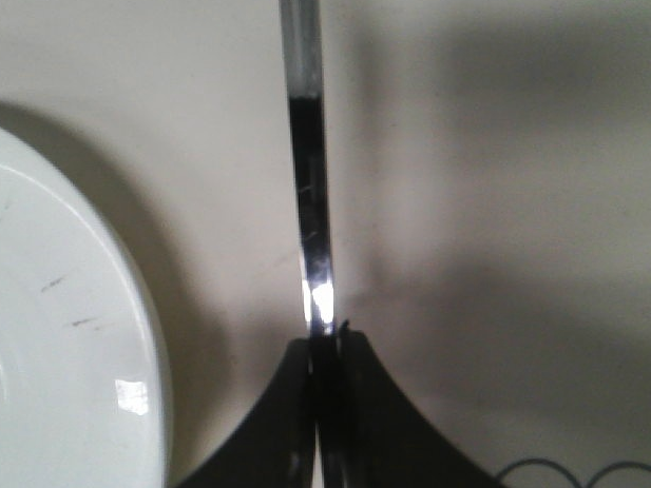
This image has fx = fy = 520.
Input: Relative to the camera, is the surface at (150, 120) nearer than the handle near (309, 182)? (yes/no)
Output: no
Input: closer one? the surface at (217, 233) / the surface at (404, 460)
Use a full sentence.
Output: Between the surface at (217, 233) and the surface at (404, 460), the one that comes first in depth is the surface at (404, 460).
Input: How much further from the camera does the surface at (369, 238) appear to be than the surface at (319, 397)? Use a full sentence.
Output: Relative to the camera, the surface at (369, 238) is deeper than the surface at (319, 397) by 57 mm.
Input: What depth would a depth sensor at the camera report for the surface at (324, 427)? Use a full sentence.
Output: The camera is separated from the surface at (324, 427) by 88 mm.
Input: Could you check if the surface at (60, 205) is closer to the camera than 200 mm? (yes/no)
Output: yes
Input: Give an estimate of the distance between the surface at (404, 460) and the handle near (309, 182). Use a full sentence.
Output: The actual distance between the surface at (404, 460) and the handle near (309, 182) is close to 48 mm.
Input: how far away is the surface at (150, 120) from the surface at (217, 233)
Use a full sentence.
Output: The distance from the surface at (217, 233) to the surface at (150, 120) is 40 mm.
